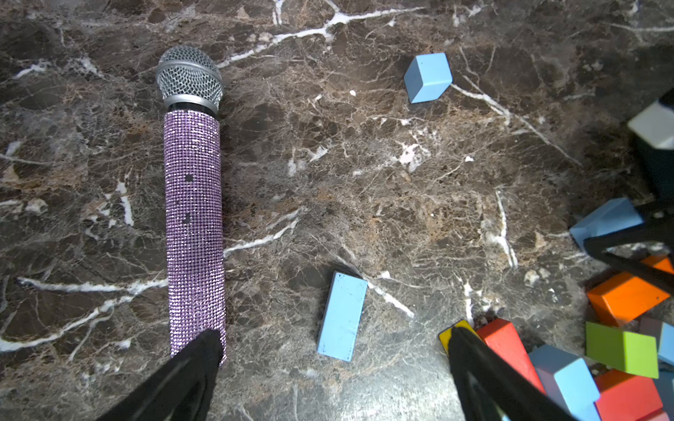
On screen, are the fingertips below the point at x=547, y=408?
No.
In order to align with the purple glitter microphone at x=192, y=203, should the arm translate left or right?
Left.
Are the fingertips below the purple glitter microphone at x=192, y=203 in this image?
Yes.
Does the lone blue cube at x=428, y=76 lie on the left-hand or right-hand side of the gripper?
Right.
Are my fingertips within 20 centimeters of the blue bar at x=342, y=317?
Yes.
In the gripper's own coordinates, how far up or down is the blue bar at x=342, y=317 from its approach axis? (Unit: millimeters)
Down 77 millimeters.
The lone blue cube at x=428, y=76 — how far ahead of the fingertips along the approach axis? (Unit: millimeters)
186 millimeters.
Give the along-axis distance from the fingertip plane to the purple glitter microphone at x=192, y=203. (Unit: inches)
3.6 inches.
